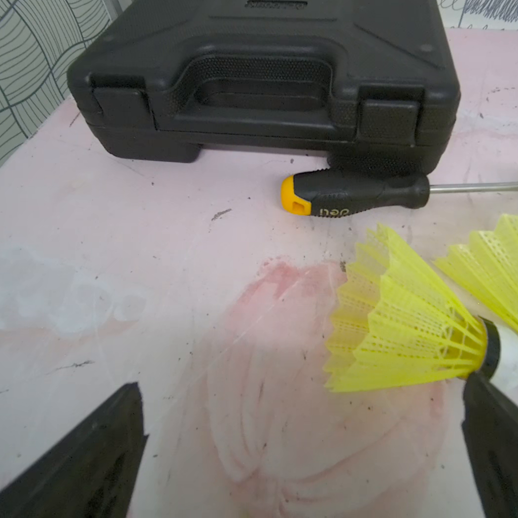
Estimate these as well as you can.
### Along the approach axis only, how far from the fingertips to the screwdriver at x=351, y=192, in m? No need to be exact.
0.11 m.

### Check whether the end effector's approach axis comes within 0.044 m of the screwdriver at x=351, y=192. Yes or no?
Yes.

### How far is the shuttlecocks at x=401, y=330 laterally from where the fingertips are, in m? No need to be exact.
0.03 m right.

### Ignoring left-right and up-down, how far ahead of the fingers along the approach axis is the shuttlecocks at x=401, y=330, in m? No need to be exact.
0.02 m.

